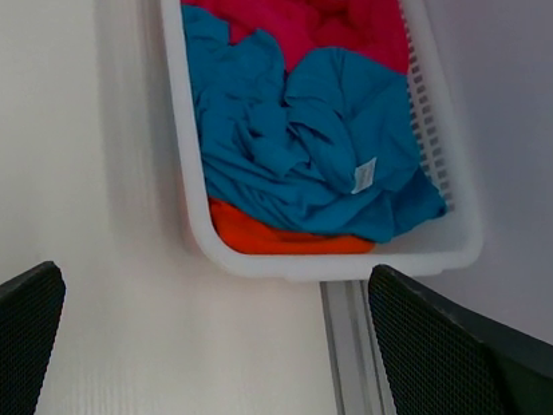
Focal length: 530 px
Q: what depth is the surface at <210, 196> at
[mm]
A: About 367 mm from the camera.
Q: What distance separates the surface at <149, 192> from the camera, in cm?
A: Maybe 41.3 cm.
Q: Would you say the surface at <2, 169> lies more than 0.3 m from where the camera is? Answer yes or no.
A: yes
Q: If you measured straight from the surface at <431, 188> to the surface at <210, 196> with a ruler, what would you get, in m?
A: Approximately 0.200 m.
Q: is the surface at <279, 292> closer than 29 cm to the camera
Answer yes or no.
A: no
